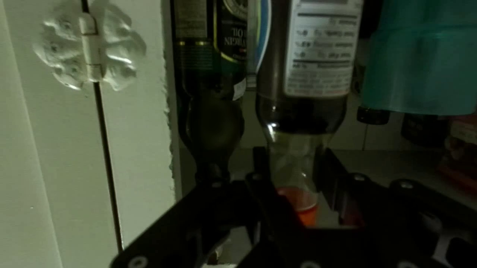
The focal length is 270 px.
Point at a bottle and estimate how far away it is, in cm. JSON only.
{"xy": [305, 62], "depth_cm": 12.1}
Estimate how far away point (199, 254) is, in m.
0.101
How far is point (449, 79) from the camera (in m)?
0.206
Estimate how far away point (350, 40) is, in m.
0.122
